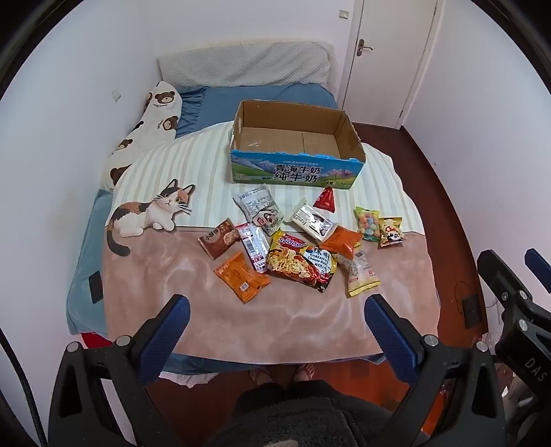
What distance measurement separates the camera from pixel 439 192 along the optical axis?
1.61m

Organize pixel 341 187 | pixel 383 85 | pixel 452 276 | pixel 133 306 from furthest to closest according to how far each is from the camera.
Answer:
pixel 383 85 → pixel 452 276 → pixel 341 187 → pixel 133 306

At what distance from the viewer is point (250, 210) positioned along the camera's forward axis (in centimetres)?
49.1

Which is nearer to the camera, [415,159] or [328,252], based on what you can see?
[328,252]

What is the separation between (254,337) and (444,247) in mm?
1687

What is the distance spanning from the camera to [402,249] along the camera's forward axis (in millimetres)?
482

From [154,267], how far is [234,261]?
0.640 ft

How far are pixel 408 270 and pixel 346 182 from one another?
0.28 metres

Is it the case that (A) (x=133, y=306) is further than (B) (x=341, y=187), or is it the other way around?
(B) (x=341, y=187)

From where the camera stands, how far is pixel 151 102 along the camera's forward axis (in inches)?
48.15

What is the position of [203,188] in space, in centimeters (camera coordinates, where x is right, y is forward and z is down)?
(-19.9, 52.5, -12.0)

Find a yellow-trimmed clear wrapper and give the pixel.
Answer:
(360, 275)

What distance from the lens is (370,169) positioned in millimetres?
595

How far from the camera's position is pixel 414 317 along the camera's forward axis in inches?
15.91

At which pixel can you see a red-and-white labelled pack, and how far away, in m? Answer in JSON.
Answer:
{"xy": [255, 249], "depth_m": 0.468}

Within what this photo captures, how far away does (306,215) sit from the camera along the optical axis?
497 millimetres

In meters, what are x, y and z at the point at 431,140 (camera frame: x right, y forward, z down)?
(1.503, 1.541, -0.924)

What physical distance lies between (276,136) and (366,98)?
2.16 metres

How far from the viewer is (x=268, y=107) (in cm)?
56.5

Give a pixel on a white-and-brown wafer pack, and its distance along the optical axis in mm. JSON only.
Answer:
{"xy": [312, 220], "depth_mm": 492}
